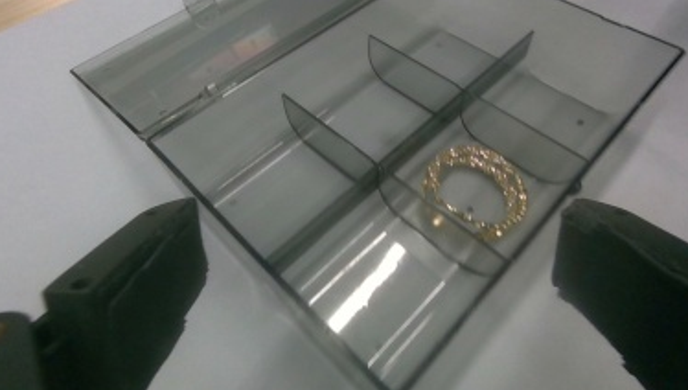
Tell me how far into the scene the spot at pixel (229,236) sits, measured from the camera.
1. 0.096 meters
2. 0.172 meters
2.
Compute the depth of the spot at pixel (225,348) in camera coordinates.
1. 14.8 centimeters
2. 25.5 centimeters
1.
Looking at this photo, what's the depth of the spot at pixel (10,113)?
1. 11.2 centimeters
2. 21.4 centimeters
2.
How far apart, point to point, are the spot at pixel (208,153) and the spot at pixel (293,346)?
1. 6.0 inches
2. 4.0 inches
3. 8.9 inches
2.
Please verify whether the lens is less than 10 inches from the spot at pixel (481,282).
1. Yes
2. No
1.
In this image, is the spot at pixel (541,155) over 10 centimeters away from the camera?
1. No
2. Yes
2.
